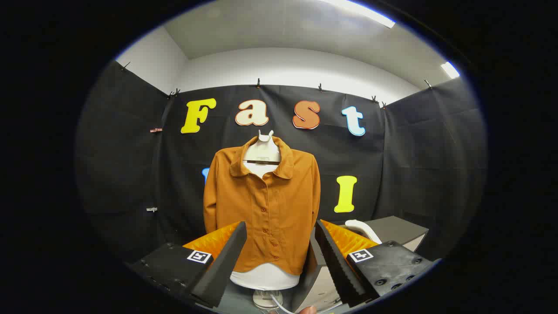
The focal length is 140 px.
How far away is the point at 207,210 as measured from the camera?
43.8 cm

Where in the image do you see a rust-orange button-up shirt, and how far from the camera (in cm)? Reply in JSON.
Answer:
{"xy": [261, 205], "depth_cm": 46.3}

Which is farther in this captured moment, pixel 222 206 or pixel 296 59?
pixel 296 59

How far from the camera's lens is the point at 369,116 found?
0.96 meters

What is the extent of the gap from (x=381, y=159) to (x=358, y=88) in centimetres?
77.7

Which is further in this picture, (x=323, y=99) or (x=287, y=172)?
(x=323, y=99)

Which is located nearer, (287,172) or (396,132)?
(287,172)

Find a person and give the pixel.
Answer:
(308, 309)

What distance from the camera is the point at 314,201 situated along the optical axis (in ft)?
1.56

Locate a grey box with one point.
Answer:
(394, 231)

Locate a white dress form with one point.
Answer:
(263, 276)

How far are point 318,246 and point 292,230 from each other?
117 millimetres

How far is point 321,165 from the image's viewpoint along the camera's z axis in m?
0.92

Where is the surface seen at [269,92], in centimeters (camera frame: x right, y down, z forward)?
(-9.5, -59.7, 93.6)

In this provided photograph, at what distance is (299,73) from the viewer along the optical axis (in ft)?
3.24

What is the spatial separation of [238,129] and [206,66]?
0.99 metres

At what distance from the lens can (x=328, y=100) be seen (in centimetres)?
95.5

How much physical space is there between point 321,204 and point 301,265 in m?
0.54

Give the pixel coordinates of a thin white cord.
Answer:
(279, 305)

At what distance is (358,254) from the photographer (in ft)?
0.21

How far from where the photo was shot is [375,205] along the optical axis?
933 millimetres

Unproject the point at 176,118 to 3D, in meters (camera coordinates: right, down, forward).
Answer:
(-0.831, -0.402, 0.841)
